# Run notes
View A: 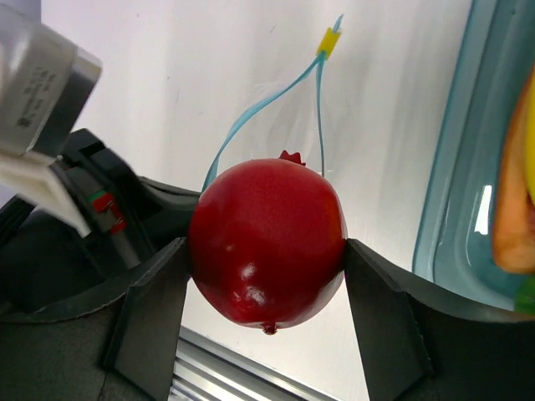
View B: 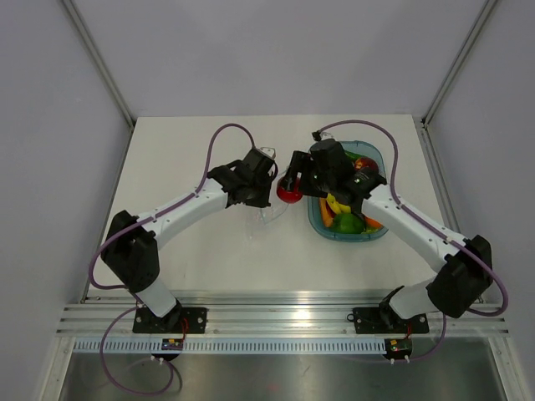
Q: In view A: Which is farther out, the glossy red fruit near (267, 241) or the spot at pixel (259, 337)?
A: the spot at pixel (259, 337)
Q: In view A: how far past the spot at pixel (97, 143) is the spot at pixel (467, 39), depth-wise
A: 11.6 cm
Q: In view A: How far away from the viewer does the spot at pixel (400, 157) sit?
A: 30.5 cm
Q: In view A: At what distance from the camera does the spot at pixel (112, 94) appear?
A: 48.8 cm
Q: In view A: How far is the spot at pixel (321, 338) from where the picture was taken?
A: 36.4 cm
